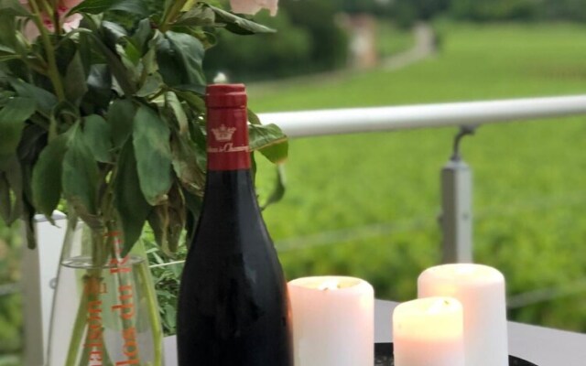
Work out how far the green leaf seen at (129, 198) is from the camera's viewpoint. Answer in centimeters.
108.8 centimeters
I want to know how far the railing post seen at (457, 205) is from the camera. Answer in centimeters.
201.3 centimeters
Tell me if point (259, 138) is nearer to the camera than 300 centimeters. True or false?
true
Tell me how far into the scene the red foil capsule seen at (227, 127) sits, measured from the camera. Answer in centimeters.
110.6 centimeters
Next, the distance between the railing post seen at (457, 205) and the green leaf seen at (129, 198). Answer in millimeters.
986 millimeters
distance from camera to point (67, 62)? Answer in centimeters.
112.1 centimeters
